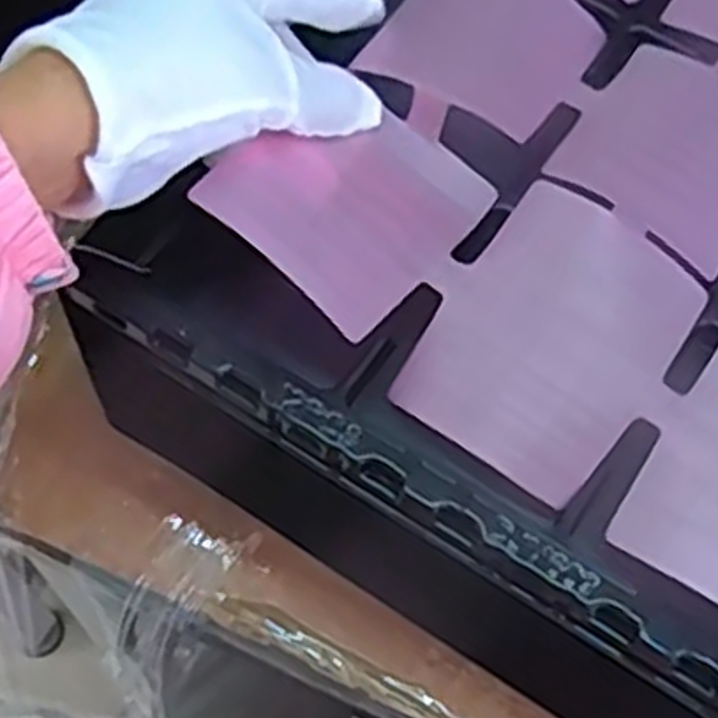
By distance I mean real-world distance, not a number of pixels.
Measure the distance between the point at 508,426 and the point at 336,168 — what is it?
10.4 cm

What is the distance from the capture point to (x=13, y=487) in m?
0.426

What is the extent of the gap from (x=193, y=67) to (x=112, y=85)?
0.088 feet

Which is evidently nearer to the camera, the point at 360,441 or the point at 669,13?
the point at 360,441

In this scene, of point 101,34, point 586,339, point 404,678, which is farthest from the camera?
point 404,678

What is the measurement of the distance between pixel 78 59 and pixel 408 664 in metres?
0.240

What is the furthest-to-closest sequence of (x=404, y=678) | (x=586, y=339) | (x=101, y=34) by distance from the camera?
(x=404, y=678) > (x=586, y=339) > (x=101, y=34)

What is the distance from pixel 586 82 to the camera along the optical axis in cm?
40.1

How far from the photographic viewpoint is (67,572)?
421 millimetres

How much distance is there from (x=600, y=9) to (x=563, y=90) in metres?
0.051

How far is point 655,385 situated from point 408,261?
0.291 ft

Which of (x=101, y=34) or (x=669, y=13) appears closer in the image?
(x=101, y=34)

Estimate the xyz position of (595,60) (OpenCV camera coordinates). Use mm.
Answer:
(89, -111, 409)

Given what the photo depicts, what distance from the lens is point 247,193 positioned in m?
0.339

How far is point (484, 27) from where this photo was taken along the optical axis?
0.403m

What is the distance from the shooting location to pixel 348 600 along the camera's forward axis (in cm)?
40.5

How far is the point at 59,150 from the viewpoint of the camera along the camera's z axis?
0.975ft

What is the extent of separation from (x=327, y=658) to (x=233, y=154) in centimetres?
18.8

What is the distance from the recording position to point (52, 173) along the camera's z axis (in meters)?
0.302

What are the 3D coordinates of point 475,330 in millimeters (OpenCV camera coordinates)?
(38, -9, 350)

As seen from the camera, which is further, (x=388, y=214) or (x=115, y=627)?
(x=115, y=627)

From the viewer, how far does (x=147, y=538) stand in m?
0.415

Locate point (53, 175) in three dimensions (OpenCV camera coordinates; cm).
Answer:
(-8.5, -5.1, 30.3)
